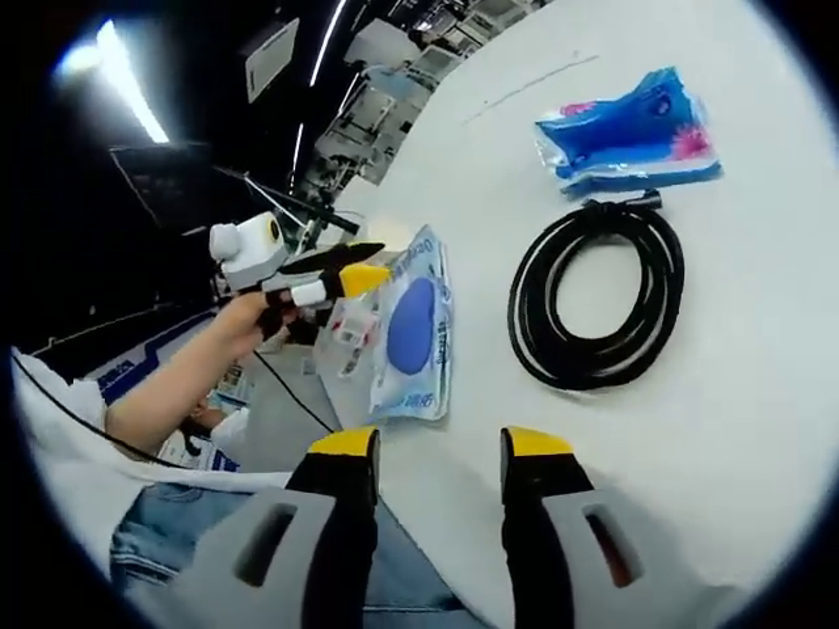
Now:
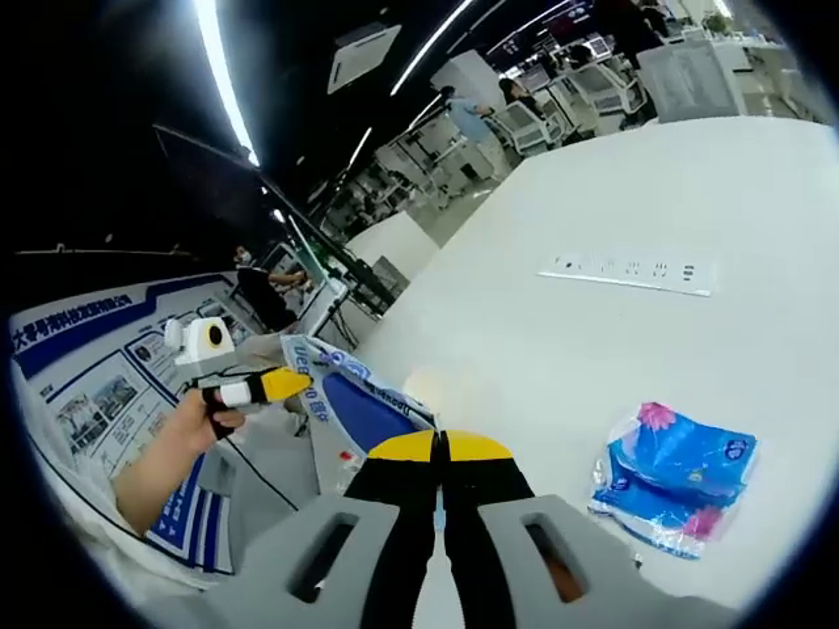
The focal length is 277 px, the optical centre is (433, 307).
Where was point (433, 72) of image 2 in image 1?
[344, 52]
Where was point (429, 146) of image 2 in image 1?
[364, 122]
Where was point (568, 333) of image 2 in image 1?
[495, 132]
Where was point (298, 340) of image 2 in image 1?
moved
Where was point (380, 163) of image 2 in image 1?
[323, 154]
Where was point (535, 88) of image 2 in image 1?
[445, 30]
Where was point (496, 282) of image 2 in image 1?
[434, 151]
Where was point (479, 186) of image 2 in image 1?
hidden
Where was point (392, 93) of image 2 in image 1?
[311, 83]
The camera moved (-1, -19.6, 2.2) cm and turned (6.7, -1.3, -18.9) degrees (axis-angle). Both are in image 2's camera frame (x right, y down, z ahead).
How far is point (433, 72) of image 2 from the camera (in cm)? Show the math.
Match in image 1: (344, 52)
Lens distortion: too large to triangulate
Depth by eye ≈ 378.5 cm
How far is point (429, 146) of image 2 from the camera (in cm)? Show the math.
Match in image 1: (364, 122)
Lens distortion: too large to triangulate
Depth by eye ≈ 476.5 cm
